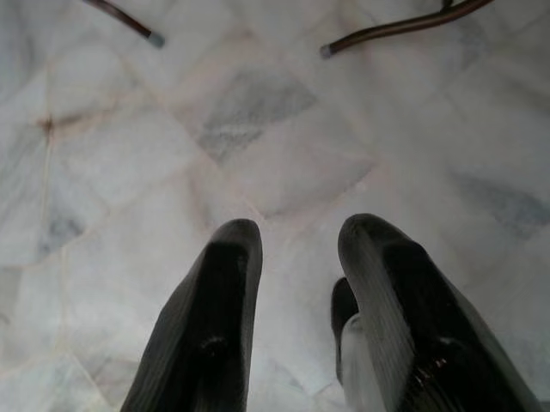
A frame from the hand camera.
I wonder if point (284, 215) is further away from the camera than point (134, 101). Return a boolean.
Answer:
false
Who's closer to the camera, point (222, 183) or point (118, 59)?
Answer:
point (222, 183)
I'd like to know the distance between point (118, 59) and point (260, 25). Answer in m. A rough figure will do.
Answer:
approximately 0.35 metres
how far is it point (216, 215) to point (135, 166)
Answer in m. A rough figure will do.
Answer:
approximately 0.21 metres
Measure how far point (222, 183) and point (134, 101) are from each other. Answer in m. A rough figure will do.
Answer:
approximately 0.30 metres
